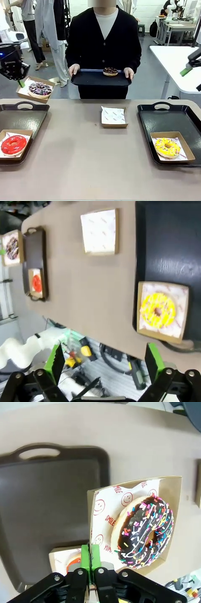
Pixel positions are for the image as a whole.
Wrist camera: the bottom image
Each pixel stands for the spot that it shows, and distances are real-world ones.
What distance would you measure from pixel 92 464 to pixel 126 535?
0.21m

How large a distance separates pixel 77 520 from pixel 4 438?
0.25 meters

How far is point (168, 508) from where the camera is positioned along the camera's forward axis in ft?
0.58

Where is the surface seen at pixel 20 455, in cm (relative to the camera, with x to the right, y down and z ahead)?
(-16.6, -9.9, 27.9)

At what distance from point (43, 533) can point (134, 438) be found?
312mm

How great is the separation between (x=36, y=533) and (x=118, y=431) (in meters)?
0.30

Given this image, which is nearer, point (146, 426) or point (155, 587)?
point (155, 587)

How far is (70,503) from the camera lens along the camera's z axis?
339 millimetres

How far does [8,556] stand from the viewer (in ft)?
1.11

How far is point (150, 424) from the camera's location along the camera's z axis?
330 millimetres

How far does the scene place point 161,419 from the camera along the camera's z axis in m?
0.33

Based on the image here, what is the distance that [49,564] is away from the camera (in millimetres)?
372

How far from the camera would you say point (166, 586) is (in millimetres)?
749

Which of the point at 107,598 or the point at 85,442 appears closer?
the point at 107,598

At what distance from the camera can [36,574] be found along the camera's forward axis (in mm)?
374

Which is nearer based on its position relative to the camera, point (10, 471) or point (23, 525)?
point (10, 471)

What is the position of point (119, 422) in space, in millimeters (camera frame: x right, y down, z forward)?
(44, -181, 314)

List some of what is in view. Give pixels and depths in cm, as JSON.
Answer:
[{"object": "dark purple-white sprinkled donut", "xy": [145, 531], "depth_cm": 16.3}, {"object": "cardboard box", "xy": [170, 492], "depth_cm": 19.2}]
